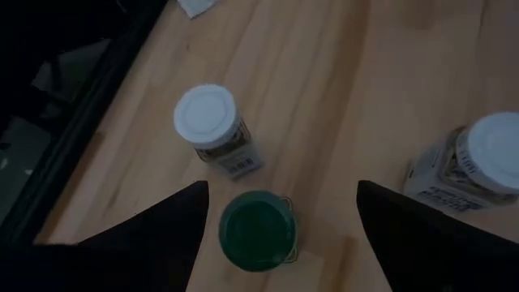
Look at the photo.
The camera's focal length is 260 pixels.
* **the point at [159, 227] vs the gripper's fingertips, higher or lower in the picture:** lower
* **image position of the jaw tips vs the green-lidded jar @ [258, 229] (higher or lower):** higher
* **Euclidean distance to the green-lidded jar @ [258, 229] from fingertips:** 4.6 cm
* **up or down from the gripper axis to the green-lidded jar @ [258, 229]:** down
